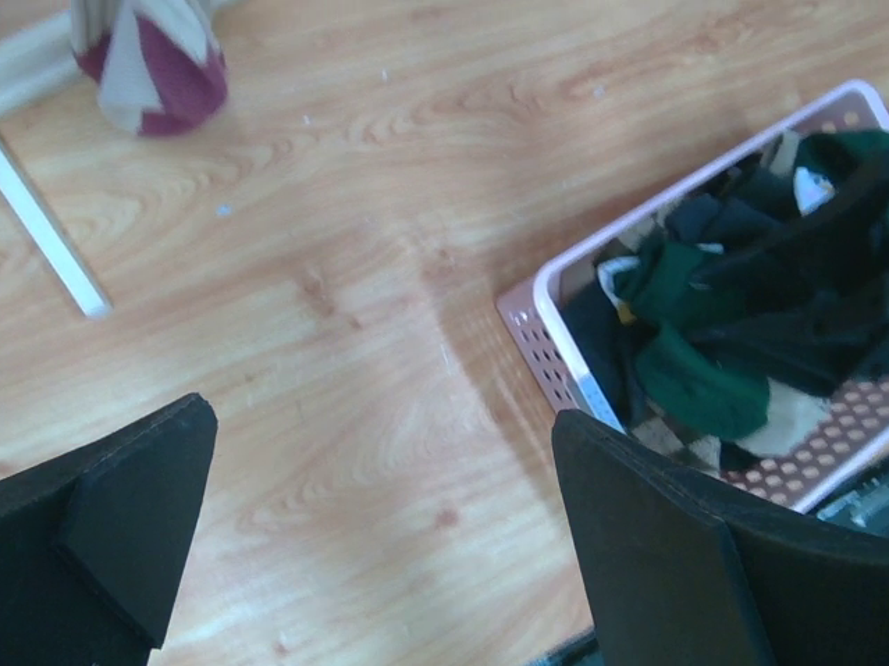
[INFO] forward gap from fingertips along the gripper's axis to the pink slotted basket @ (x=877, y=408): 15 cm.
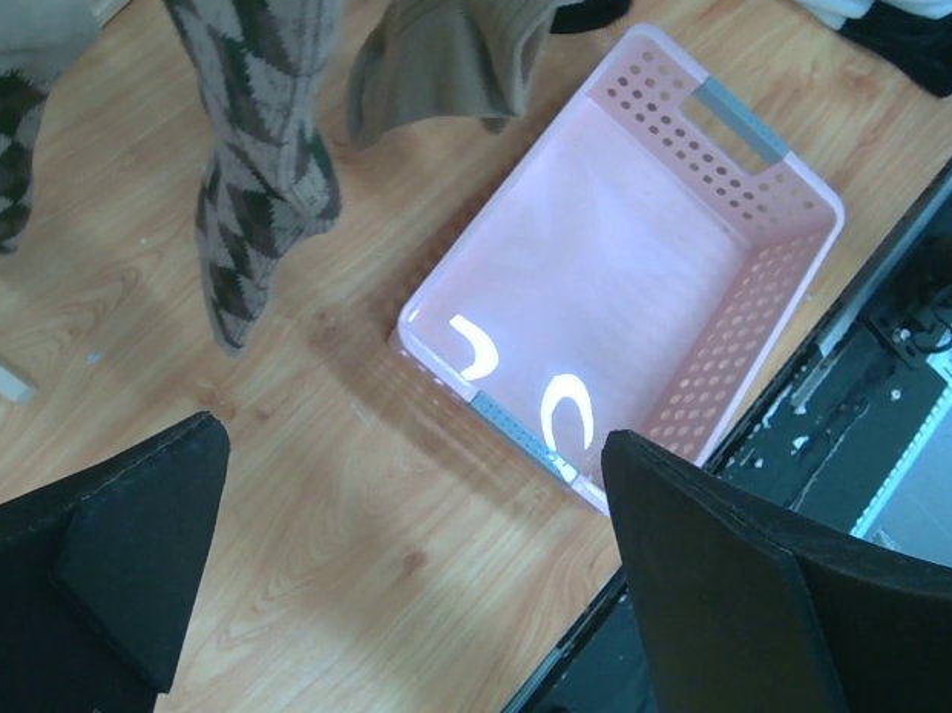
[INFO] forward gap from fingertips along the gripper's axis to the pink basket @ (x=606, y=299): 28 cm.
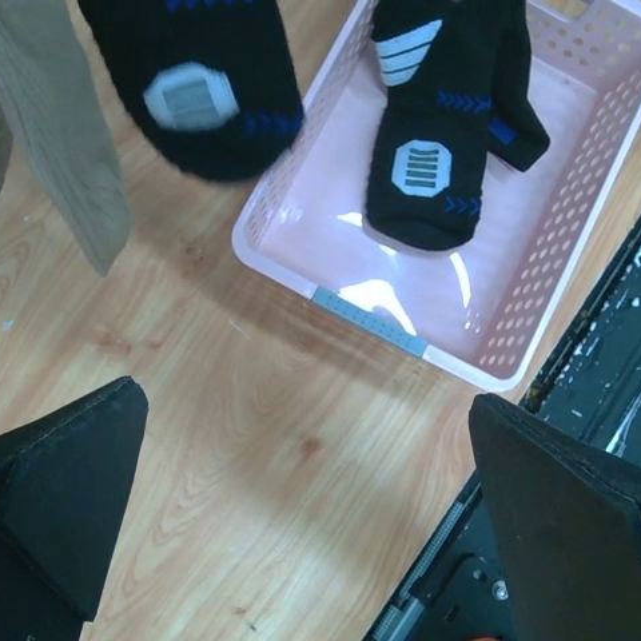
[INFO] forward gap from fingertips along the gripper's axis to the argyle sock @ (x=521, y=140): 32 cm.
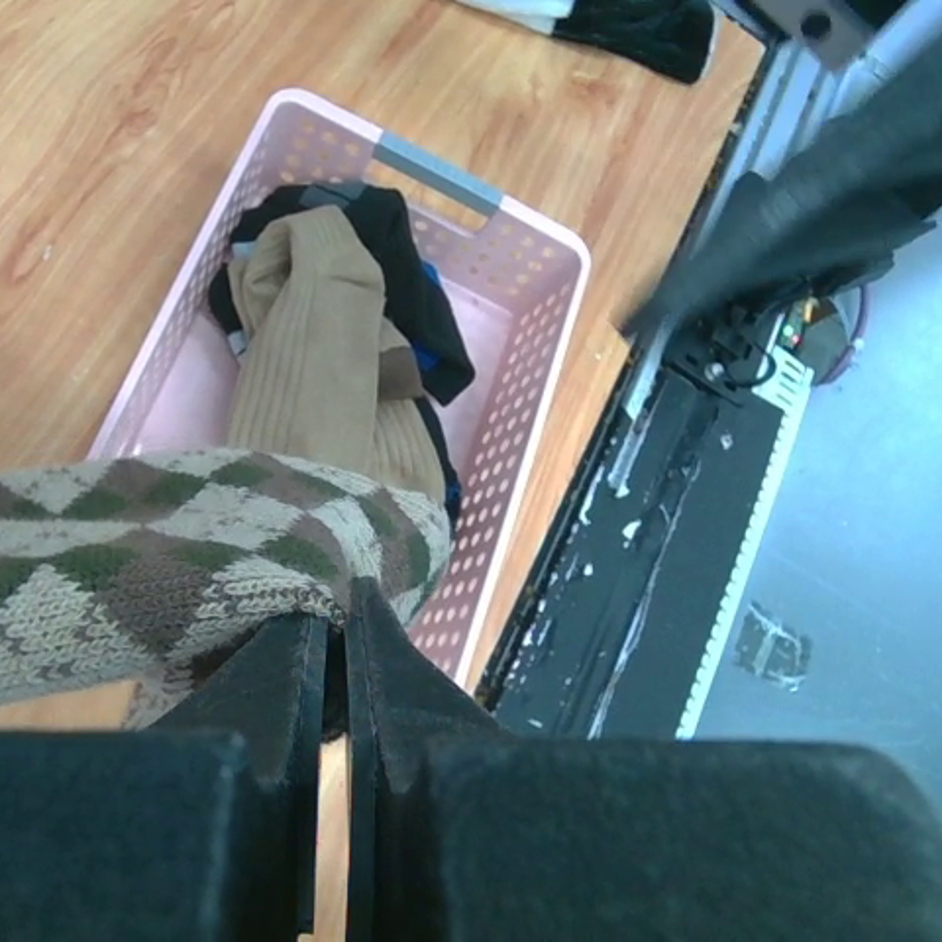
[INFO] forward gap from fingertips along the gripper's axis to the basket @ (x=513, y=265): 37 cm.
